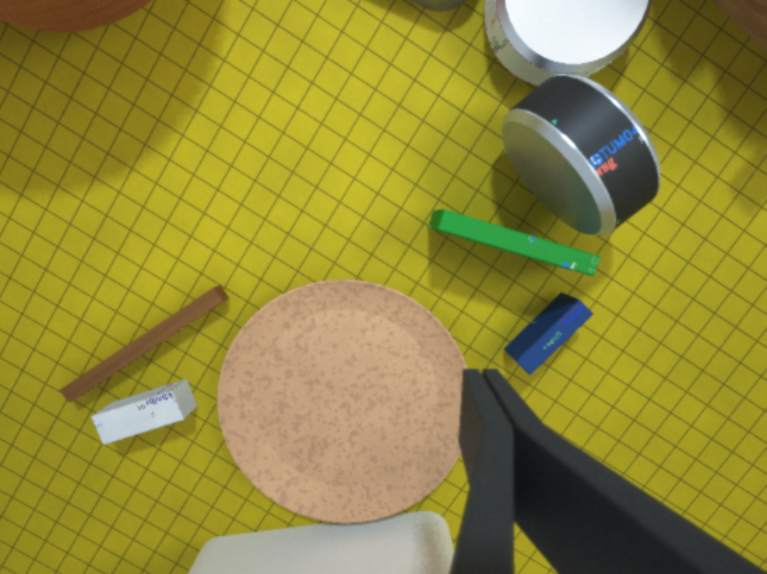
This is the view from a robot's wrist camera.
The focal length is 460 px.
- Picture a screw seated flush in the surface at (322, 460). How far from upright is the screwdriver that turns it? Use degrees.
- 0 deg
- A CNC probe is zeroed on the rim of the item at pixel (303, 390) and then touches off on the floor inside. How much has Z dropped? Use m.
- 0.010 m
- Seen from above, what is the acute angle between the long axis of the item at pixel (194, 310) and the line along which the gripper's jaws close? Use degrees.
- 34 deg
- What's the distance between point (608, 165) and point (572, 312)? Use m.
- 0.097 m
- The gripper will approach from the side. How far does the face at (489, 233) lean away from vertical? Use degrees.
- 90 deg
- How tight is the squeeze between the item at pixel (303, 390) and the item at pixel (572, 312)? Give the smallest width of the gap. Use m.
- 0.028 m
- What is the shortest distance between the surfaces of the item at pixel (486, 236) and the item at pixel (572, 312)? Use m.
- 0.017 m
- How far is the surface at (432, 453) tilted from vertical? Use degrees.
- 66 deg
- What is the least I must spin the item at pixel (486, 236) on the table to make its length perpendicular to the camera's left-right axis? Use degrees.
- 71 deg
